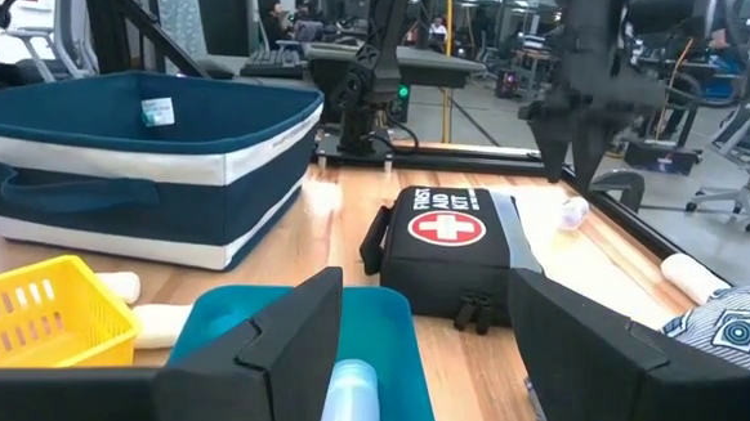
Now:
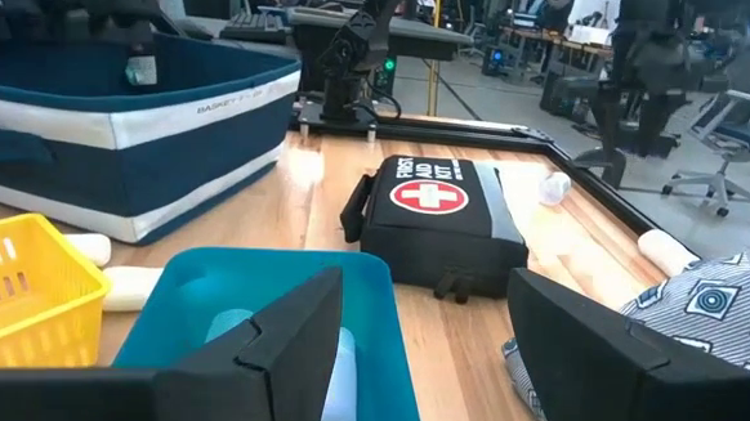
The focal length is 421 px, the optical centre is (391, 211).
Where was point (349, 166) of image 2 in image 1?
[367, 198]
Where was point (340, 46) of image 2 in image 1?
[350, 80]
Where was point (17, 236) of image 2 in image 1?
[55, 277]
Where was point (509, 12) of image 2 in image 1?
[520, 35]
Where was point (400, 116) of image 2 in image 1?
[416, 146]
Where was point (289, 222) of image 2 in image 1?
[309, 255]
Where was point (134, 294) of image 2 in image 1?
[166, 331]
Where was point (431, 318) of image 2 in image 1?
[451, 350]
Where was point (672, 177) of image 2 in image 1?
[695, 193]
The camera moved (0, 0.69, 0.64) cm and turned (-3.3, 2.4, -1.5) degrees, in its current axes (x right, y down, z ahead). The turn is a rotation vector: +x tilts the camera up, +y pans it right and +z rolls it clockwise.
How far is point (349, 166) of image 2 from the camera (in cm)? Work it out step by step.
In image 1: (367, 198)
Lens distortion: small
With the camera's turn undone = (367, 198) rotated by (3.3, -2.4, 1.5) degrees = (350, 173)
Disparity in y = 173 - 166 = 7 px, too small to triangulate
Depth by eye ~ 56.7 cm
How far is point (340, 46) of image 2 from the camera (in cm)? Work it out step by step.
In image 1: (350, 80)
Lens distortion: small
With the camera's turn undone = (350, 80) rotated by (3.3, -2.4, 1.5) degrees = (335, 51)
Disparity in x = 335 - 340 = -5 px, too small to triangulate
Depth by eye ~ 62.5 cm
